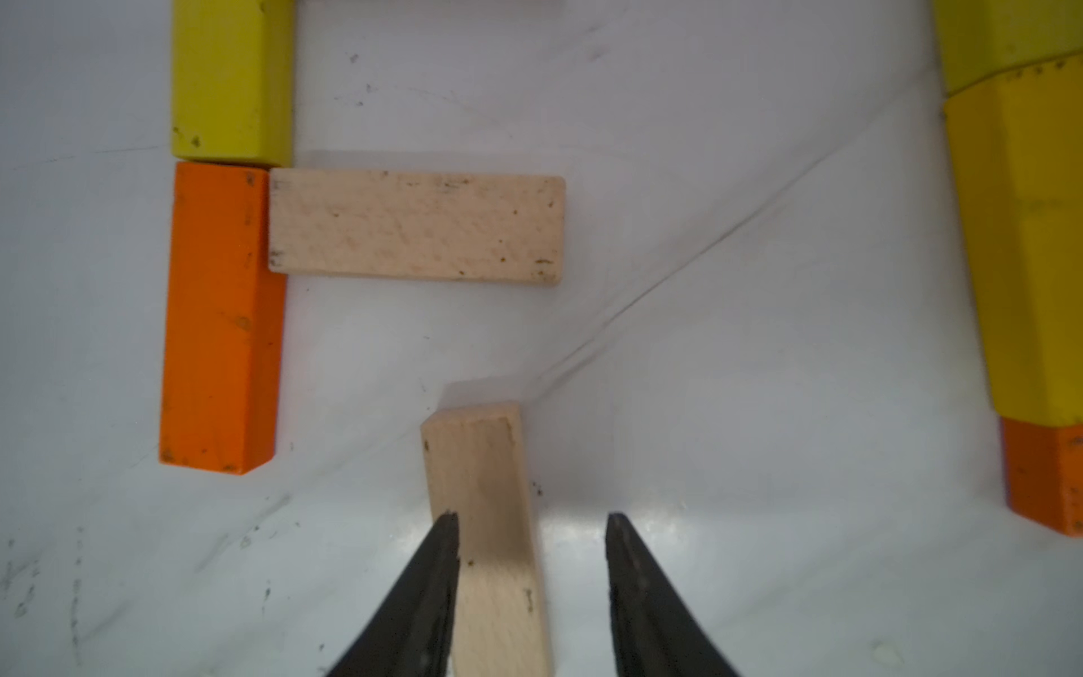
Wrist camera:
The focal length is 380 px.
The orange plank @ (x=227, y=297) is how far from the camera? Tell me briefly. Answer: Looks like 0.115 m.
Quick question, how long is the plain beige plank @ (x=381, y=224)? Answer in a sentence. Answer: It's about 0.088 m long.
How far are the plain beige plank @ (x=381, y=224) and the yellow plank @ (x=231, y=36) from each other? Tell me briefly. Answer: Around 0.068 m, point to point.
